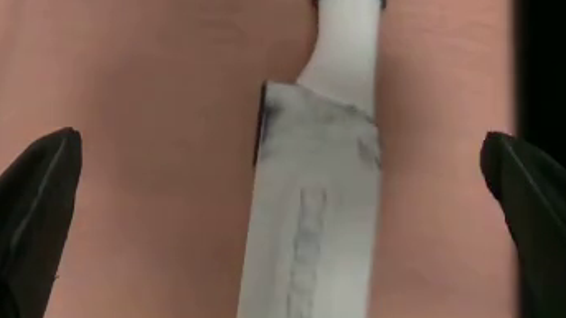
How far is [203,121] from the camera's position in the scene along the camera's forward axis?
0.218 metres

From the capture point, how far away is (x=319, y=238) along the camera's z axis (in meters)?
0.199

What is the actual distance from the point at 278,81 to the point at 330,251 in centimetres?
7.4

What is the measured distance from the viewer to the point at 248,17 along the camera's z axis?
232 millimetres

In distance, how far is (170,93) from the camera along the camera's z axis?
220 millimetres

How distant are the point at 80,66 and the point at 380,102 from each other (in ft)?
0.413

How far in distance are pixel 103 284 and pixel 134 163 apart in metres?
0.048

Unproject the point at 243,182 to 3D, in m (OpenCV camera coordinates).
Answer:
(-0.016, 0.009, 0.212)

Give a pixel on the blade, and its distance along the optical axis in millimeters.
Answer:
(316, 275), 196 millimeters

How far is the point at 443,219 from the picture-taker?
215mm

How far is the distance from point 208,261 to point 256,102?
0.220 feet

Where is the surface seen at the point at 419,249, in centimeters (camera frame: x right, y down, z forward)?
(5.2, 3.5, 21.1)

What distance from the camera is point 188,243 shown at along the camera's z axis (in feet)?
0.670

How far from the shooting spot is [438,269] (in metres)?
0.210

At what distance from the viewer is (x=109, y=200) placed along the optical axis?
8.11 inches
